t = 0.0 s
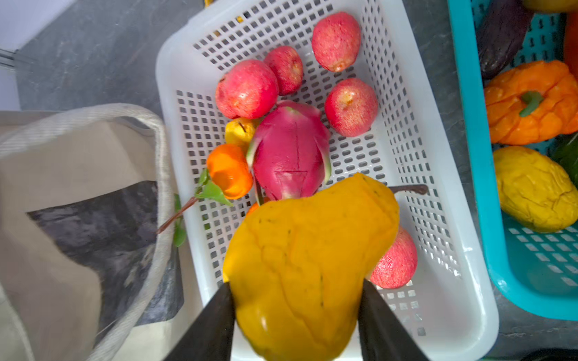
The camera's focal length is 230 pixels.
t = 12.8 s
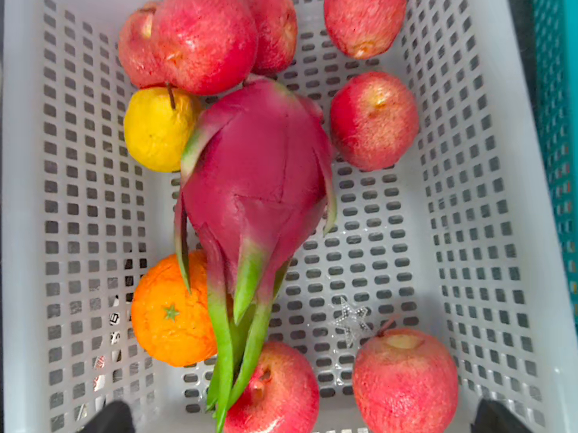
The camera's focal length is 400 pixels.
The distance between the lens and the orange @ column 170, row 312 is 24.0 cm.
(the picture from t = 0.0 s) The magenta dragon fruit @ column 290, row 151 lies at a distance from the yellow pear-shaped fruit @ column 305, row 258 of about 15.8 cm.
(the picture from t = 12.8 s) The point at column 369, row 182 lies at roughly 29.7 cm from the camera.
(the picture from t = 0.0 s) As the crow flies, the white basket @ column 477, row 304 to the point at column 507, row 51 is 20.7 cm.
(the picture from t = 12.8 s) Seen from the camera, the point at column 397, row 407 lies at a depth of 21.8 cm.
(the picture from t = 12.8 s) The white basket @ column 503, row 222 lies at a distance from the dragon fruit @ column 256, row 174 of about 12.8 cm.
